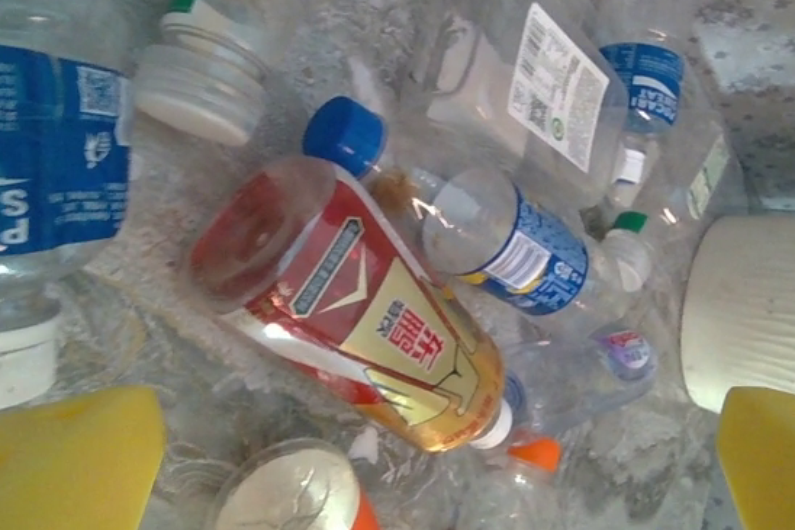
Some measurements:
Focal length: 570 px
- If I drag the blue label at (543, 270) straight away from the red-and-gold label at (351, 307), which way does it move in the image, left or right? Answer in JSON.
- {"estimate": "right"}
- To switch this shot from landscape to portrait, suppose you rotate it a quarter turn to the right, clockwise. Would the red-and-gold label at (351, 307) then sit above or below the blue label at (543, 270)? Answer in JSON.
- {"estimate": "above"}
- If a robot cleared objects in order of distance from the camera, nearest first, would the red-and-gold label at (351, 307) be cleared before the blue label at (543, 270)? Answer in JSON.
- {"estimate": "yes"}
